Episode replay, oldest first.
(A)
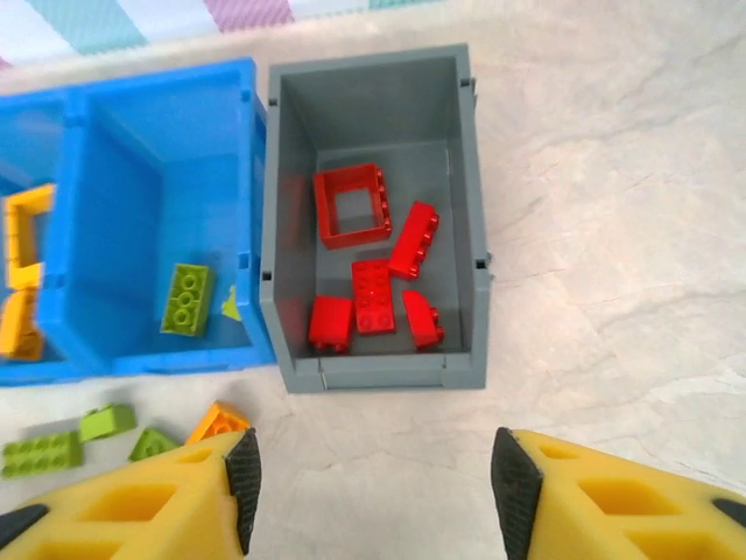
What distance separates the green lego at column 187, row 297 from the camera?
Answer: Approximately 42.0 centimetres.
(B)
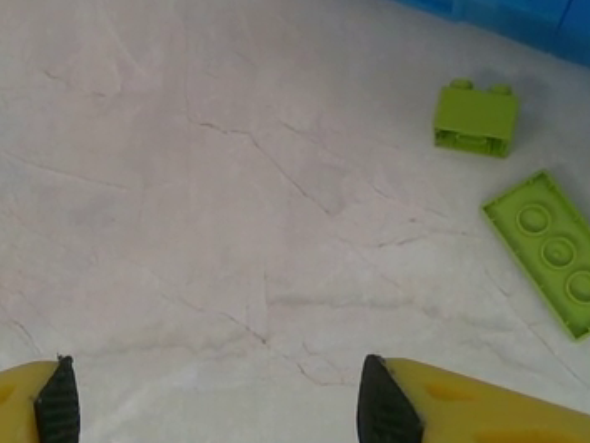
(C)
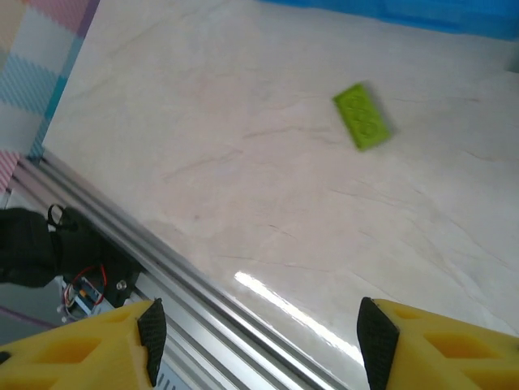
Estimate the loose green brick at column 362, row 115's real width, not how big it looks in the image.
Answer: Approximately 3.1 centimetres.
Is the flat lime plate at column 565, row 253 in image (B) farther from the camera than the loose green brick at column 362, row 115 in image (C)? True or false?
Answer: False.
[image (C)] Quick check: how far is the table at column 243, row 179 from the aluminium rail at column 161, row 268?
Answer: Approximately 16.4 centimetres.
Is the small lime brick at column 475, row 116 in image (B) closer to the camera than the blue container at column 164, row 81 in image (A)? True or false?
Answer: True.
